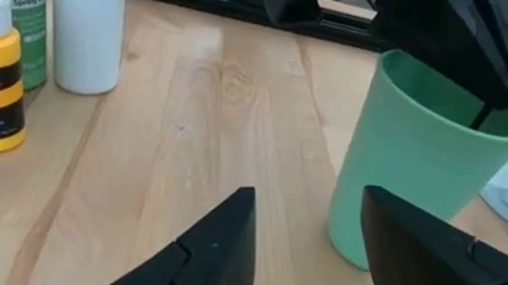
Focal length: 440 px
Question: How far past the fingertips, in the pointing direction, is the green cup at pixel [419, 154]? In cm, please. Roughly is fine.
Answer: 10

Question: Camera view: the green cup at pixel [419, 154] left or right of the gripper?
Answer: right

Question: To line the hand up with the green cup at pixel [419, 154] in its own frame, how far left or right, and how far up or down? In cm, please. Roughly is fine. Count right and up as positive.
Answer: [6, -3]

